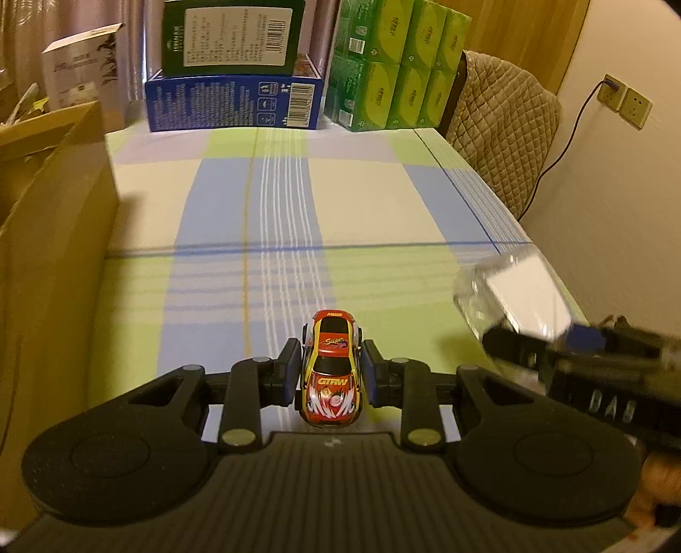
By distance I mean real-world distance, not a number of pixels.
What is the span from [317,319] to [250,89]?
0.403m

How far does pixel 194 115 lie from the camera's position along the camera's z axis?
16.52 inches

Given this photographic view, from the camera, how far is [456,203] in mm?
414

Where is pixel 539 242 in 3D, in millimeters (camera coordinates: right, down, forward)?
(664, -85, 857)

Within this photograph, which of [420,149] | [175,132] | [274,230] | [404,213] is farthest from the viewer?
[420,149]

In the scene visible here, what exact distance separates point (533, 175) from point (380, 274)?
31.84 inches

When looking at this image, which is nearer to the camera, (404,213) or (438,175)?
(404,213)

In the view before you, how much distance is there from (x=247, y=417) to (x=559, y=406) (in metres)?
0.078

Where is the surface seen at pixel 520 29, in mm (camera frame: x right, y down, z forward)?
(472, -600, 516)

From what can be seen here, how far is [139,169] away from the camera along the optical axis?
1.152ft

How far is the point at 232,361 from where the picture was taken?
0.708ft

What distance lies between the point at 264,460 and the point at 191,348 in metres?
0.188

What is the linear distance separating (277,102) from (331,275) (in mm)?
312

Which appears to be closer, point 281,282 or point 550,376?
point 550,376

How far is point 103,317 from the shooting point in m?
0.212

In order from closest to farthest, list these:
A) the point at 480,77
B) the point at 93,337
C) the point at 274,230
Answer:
1. the point at 93,337
2. the point at 274,230
3. the point at 480,77

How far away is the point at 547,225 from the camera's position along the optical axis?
2.679 feet

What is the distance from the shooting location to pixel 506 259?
18.1 cm

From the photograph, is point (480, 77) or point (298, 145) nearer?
point (298, 145)

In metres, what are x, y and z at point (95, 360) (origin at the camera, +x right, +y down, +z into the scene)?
(-0.182, 0.071, 0.187)

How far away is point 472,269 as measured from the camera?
0.179 m

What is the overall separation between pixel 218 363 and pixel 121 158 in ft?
1.145

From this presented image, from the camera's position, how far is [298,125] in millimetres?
475
